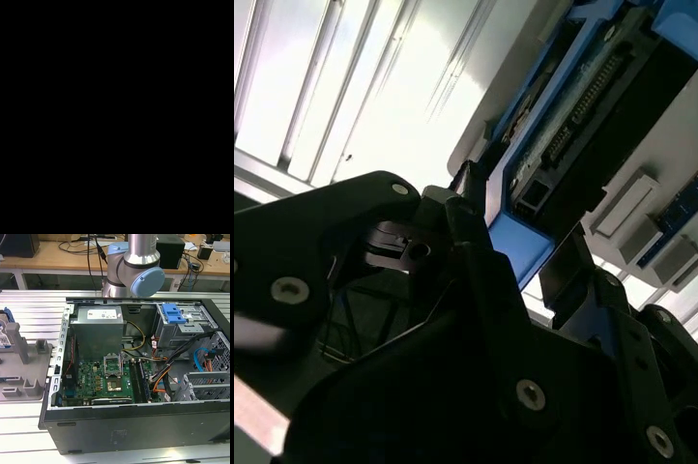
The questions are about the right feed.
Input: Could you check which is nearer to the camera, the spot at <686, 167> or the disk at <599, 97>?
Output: Should be the disk at <599, 97>.
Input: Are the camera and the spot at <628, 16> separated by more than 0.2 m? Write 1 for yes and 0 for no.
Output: 0
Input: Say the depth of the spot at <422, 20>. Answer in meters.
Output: 0.239 m, roughly.
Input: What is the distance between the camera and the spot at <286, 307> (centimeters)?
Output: It's 6.2 cm away.
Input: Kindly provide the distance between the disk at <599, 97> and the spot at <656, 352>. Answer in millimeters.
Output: I get 74 mm.
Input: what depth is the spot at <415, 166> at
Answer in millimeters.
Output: Roughly 288 mm.
